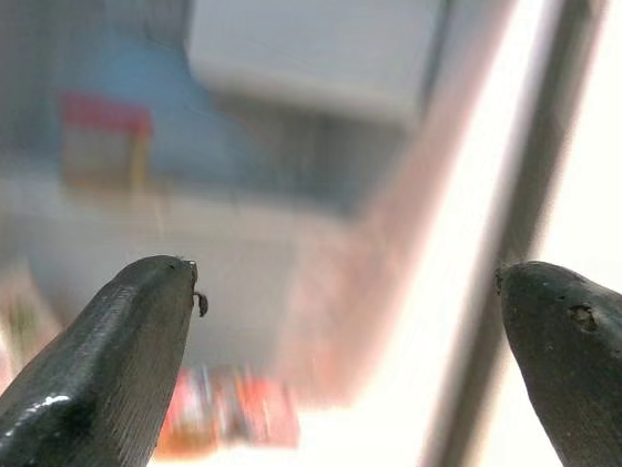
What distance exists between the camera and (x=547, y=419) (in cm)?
8.2

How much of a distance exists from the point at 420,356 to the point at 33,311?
293mm

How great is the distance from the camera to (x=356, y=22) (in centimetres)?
32.0

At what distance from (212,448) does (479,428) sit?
207mm

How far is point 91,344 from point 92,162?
315 millimetres

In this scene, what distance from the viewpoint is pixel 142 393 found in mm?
70

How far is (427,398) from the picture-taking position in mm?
313

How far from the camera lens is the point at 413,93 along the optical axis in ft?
1.137

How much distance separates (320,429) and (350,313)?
11.1cm

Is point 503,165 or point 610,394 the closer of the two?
point 610,394

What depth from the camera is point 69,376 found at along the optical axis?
5.9 cm

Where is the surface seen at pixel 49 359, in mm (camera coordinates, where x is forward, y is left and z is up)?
(62, 36, -17)

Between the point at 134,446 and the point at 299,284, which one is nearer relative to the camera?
the point at 134,446

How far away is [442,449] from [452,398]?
3.8 centimetres

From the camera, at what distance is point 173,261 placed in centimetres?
9.1

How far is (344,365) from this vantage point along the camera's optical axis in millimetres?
450

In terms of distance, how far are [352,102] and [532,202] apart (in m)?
0.171

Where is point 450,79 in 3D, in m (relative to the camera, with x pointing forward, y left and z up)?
(0.318, -0.100, 0.110)

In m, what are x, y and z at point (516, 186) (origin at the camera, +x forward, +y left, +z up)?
(0.260, -0.120, 0.027)

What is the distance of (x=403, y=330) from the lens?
354 millimetres

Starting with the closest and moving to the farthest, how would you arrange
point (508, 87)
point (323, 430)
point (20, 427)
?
point (20, 427), point (508, 87), point (323, 430)

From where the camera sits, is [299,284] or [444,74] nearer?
[444,74]

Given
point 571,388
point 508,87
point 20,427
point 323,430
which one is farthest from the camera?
point 323,430
